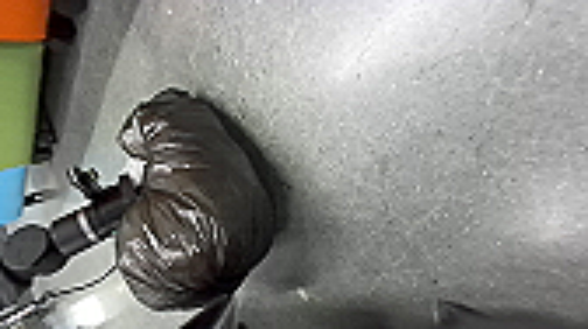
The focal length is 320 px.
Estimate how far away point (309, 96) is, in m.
0.388
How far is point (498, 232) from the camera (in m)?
0.291
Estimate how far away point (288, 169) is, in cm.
43.9
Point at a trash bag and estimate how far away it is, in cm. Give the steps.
Position in the image: (194, 236)
Opposite edges: (138, 201), (267, 201)
Size in pixels = 267 - 138 = 129 px
Real size ≈ 14.5 cm
Distance from the camera = focal length * real size / size in pixels = 320 * 14.5 / 129 = 36.0 cm
